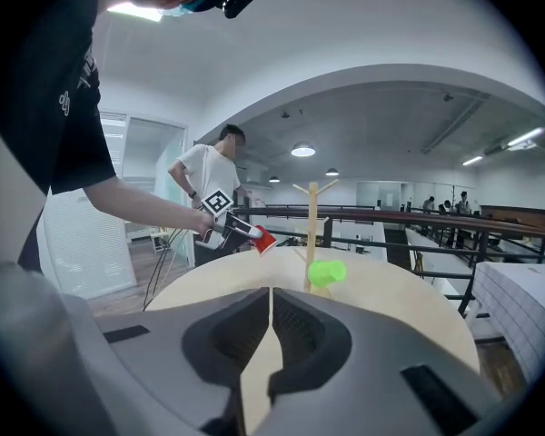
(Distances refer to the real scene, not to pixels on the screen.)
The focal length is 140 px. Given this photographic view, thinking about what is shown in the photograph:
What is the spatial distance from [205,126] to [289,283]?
2275 millimetres

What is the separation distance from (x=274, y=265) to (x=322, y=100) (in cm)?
330.6

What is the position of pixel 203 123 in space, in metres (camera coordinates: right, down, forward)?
(-1.053, -1.448, 1.756)

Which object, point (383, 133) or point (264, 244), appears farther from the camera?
point (383, 133)

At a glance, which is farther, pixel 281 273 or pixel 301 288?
pixel 281 273

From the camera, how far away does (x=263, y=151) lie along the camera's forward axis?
491.6 centimetres

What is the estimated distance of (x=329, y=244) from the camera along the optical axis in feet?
3.338

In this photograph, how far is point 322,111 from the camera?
2609mm

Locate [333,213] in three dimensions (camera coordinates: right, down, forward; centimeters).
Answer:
(44.9, -3.7, 95.8)

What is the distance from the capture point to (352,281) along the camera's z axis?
444 millimetres

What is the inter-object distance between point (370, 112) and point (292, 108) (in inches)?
73.10

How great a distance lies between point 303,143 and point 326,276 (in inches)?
106.99

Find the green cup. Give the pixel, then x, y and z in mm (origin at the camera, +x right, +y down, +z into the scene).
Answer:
[325, 274], at (117, 125, 278)

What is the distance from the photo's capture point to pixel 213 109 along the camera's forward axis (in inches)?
63.98

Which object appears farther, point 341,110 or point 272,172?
point 272,172

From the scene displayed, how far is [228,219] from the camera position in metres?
0.373

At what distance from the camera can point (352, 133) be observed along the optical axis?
3390mm

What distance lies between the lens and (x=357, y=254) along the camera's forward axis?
2.249ft
